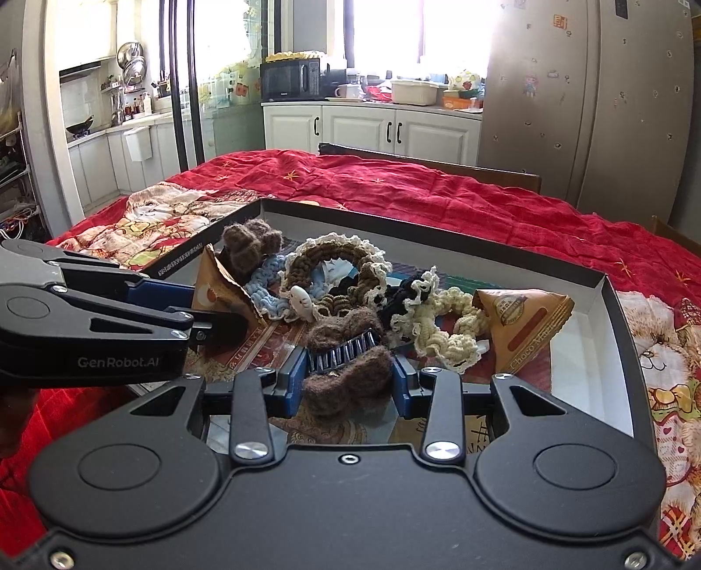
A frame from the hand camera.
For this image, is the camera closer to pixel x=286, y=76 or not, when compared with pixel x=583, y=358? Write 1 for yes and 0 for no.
0
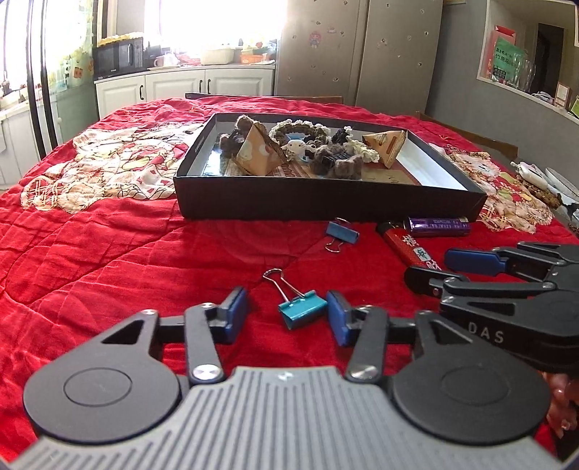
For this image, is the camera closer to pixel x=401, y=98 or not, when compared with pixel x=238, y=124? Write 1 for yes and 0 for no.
0
